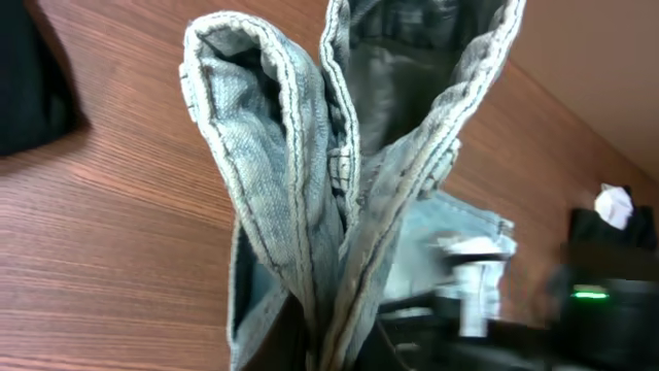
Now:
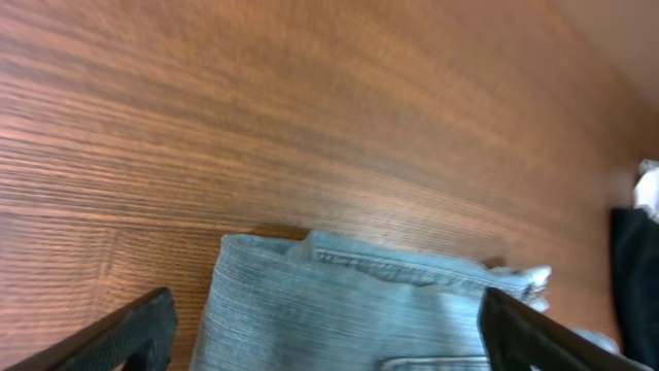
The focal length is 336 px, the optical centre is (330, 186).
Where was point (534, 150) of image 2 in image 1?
[512, 159]
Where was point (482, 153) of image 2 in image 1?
[477, 153]
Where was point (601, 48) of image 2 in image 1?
[569, 103]
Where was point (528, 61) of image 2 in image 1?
[511, 106]
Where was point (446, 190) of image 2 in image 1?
[454, 168]
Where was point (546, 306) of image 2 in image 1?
[513, 252]
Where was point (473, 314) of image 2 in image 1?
[463, 232]
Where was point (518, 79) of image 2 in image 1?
[503, 116]
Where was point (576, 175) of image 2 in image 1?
[543, 180]
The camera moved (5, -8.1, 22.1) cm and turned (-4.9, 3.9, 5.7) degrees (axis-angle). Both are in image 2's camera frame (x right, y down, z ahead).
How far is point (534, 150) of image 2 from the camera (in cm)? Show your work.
Same point in image 1: (512, 159)
Lens distortion: small
Corrected for the turn = (512, 159) rotated by (4.9, -3.9, -5.7) degrees = (481, 115)
Parallax in x = 481 - 534 = -53 px
Pixels from centre = 481 - 330 = 151 px
Depth = (focal length × move right - pixels from centre × move ahead) / parallax = (336 × 5 - 151 × 22.1) / (-53) = (1680 - 3337.1) / (-53) = -1657.1 / (-53) = 31.3 cm
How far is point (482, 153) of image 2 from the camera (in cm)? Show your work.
Same point in image 1: (477, 153)
Lens distortion: small
Corrected for the turn = (477, 153) rotated by (4.9, -3.9, -5.7) degrees = (447, 112)
Parallax in y = 112 - 153 = -41 px
Pixels from centre = 112 - 186 = -74 px
Depth = (focal length × move down - pixels from centre × move ahead) / parallax = (336 × (-8.1) - (-74) × 22.1) / (-41) = (-2721.6 - (-1635.4)) / (-41) = -1086.2 / (-41) = 26.5 cm
